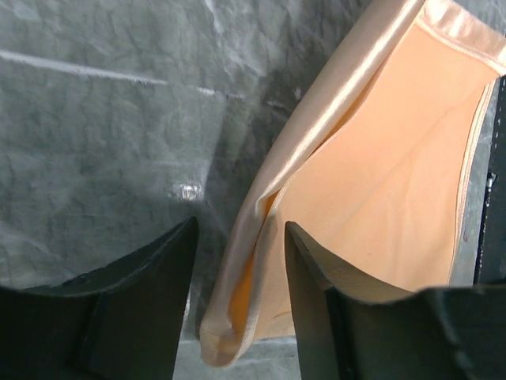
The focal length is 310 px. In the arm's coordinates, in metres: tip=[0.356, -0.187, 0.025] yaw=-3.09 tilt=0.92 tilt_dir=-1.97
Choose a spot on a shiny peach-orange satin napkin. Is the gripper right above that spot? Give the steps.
Shiny peach-orange satin napkin: pixel (366, 166)
Spot straight below the gripper: (239, 228)
Error right in the image ≈ 0.101 m
Error up in the image ≈ 0.030 m
Image right, in the arm's axes = (cos(yaw), sin(yaw)) = (cos(-3.09), sin(-3.09)) = (-0.999, -0.052)
Image up, in the arm's axes = (-sin(yaw), cos(yaw)) = (0.052, -0.999)
Move = error right · image right + error up · image up = 0.101 · (-0.999, -0.052) + 0.030 · (0.052, -0.999) = (-0.099, -0.035) m
Target = tip + move = (0.356, -0.187) + (-0.099, -0.035) = (0.257, -0.222) m
Length of the move = √((-0.099)² + (-0.035)²) = 0.105 m
Lined up (within 0.02 m)? 0.105 ≥ 0.02, so no
